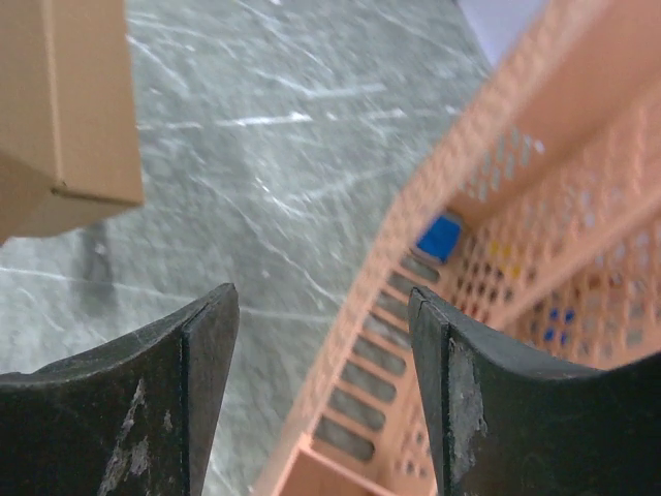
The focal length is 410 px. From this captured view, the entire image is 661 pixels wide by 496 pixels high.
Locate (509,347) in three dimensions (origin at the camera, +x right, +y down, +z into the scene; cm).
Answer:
(3.7, 2.2, 8.7)

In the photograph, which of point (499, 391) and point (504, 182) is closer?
point (499, 391)

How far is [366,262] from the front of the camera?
377 millimetres

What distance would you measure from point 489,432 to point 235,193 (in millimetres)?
334

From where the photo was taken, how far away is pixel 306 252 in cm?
36.6

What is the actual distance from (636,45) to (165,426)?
0.919ft

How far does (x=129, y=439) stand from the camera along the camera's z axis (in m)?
0.073

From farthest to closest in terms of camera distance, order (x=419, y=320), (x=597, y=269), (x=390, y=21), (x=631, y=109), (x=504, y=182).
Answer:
(x=390, y=21), (x=504, y=182), (x=597, y=269), (x=631, y=109), (x=419, y=320)

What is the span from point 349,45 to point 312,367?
381 millimetres

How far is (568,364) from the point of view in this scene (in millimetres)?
75

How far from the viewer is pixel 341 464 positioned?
301mm

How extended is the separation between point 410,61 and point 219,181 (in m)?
0.299

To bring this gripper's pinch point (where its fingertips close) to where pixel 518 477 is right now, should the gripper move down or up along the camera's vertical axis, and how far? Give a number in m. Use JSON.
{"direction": "down", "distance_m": 0.021}

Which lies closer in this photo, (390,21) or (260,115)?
(260,115)

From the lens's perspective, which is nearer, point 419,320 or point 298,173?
point 419,320

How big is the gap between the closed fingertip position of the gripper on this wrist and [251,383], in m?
0.195

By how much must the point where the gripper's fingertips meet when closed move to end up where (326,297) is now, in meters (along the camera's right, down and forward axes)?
(-0.007, 0.028, 0.205)

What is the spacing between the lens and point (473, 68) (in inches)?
21.23

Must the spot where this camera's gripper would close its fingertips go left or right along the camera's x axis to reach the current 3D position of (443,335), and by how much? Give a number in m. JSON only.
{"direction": "right", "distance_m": 0.029}

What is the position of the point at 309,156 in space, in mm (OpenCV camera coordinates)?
(-29, -89, 410)

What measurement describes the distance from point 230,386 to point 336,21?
17.41 inches

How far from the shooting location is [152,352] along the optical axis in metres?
0.088

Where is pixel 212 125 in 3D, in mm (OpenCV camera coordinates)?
(-123, -116, 394)

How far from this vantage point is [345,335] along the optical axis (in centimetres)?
27.8

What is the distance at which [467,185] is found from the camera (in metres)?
0.367

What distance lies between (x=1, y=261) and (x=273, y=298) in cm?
20.2

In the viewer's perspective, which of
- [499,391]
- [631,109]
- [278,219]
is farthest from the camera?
[278,219]
